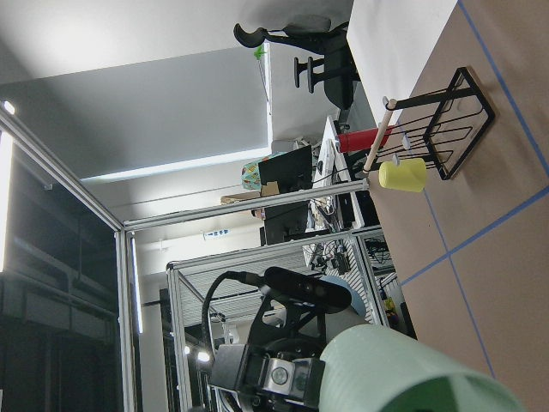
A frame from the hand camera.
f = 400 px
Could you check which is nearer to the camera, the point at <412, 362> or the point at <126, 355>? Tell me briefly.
That would be the point at <412, 362>.
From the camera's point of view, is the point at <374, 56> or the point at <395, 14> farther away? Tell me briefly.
The point at <374, 56>, by depth.
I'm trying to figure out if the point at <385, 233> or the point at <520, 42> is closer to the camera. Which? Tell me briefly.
The closer one is the point at <520, 42>.
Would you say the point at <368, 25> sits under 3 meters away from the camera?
Yes.
